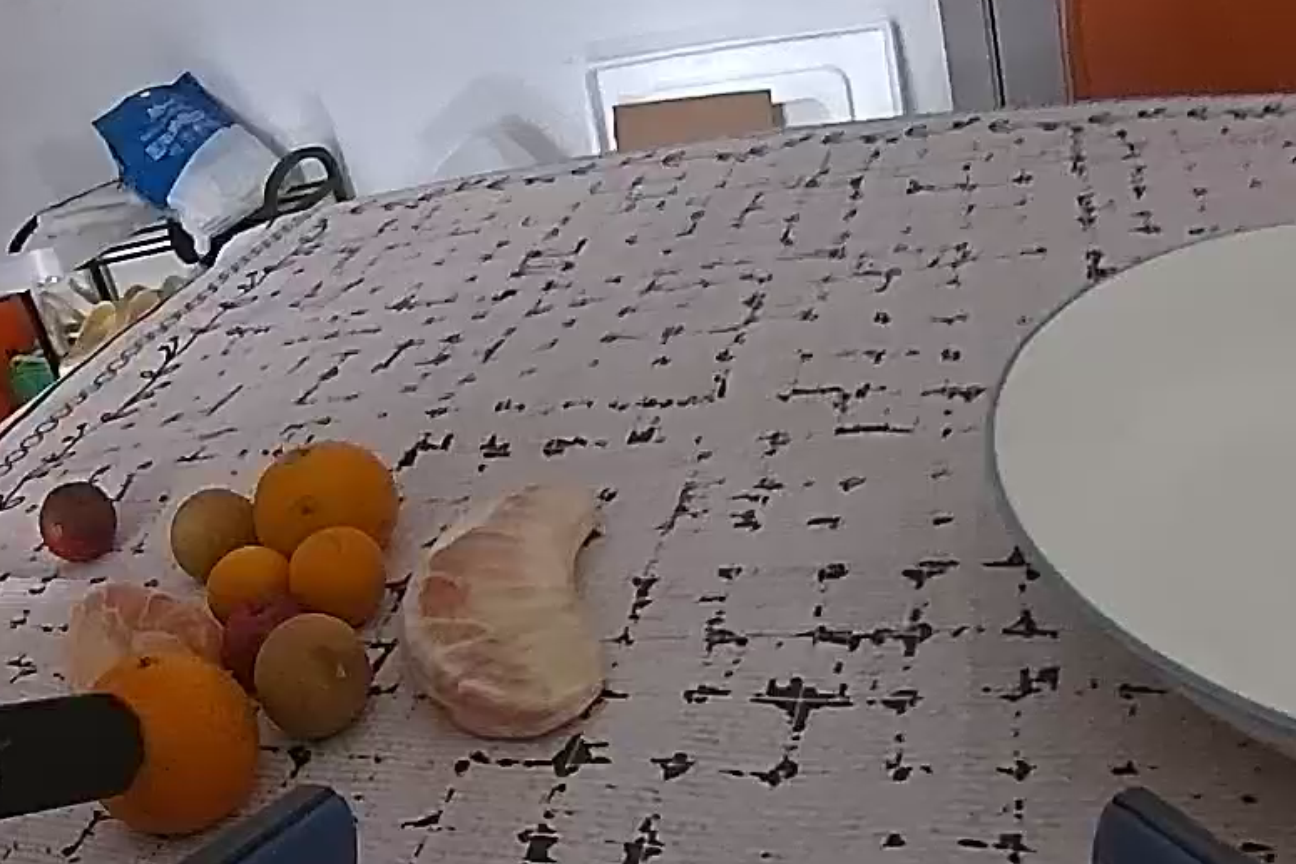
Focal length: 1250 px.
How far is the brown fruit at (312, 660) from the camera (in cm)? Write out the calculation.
Actual size ~ 2.8 cm
Opposite edges: (312, 614), (312, 739)
Size in the image = 739 - 614 = 125 px
Depth = focal length * actual size / size in the image = 1250 * 2.8 / 125 = 28.0 cm
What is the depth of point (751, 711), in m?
0.247
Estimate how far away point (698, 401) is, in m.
0.359
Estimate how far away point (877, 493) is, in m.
0.305
